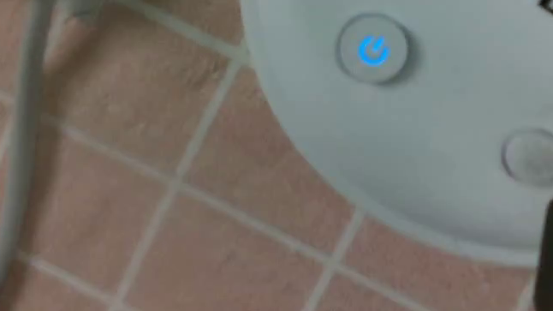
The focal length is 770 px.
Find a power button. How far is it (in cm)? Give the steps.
Location: (373, 42)
Edges: (338, 48), (407, 48)
Apparent size = 407 - 338 = 69 px
Physical size ≈ 1.5 cm
Depth = focal length · physical size / apparent size = 770 · 1.5 / 69 = 16.7 cm
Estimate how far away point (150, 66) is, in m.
0.20
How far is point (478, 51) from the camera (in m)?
0.17
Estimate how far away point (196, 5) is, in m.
0.20
